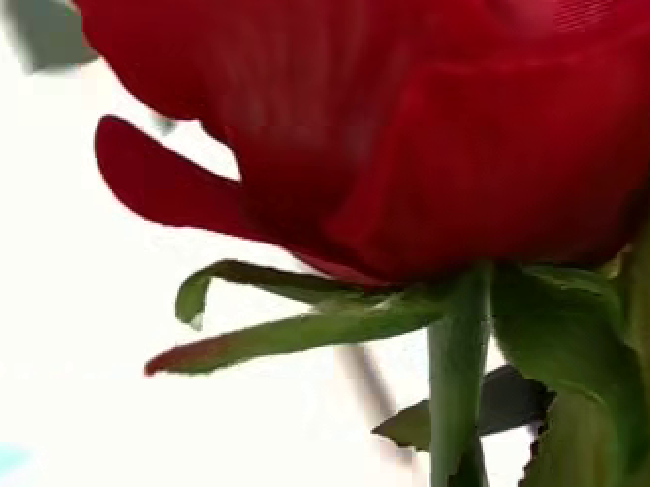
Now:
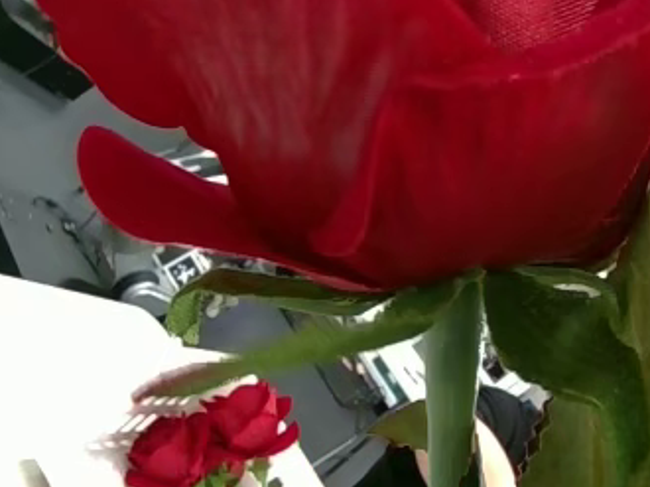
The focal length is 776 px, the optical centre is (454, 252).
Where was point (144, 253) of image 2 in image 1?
hidden
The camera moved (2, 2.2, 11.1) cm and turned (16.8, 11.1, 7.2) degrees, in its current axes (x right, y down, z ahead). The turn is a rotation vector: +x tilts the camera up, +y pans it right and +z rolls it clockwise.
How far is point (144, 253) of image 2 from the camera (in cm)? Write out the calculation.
In image 1: hidden, so can't triangulate
Depth ≈ 222.7 cm
